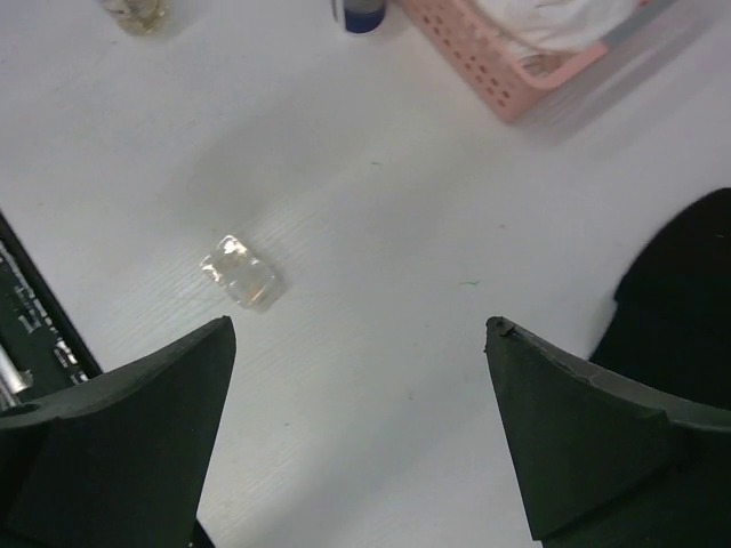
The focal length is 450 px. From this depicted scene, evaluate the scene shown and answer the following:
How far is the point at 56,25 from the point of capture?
1.407 ft

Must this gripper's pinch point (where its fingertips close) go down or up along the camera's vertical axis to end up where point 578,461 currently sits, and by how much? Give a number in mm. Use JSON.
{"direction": "down", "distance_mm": 20}

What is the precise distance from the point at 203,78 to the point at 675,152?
444mm

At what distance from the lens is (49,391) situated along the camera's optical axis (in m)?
0.383

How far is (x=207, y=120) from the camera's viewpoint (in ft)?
1.359

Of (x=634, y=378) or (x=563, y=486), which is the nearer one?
(x=563, y=486)

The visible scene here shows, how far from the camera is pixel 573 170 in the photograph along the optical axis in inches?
15.89

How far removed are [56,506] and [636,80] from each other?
0.510 m

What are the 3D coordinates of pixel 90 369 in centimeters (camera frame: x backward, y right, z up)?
(-38.7, -24.0, -8.2)

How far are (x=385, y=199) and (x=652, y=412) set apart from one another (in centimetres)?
34.5

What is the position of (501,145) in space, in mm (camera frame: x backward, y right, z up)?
(-407, 125, 119)

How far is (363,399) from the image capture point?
381 millimetres

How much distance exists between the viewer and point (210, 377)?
4.96 inches

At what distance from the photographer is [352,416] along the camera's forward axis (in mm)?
379

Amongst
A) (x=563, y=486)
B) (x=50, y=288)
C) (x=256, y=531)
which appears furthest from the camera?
(x=50, y=288)

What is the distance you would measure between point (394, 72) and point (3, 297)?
1.342 feet

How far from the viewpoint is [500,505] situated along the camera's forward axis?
0.368 metres

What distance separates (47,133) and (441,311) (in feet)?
1.320

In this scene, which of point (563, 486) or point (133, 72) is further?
point (133, 72)

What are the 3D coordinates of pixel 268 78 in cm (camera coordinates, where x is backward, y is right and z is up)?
(-41.8, -9.1, 18.6)

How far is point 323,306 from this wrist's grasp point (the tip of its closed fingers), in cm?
24.4

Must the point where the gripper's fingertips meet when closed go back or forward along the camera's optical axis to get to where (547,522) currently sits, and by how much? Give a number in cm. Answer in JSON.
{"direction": "back", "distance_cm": 4.8}

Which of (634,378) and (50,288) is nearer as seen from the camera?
(634,378)

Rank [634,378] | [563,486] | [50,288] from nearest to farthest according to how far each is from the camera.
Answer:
[563,486] → [634,378] → [50,288]

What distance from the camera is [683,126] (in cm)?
40.8

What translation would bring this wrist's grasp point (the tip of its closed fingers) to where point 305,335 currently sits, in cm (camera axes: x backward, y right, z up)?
(-23.9, -5.0, -3.5)

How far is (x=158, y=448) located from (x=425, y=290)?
1.030 feet
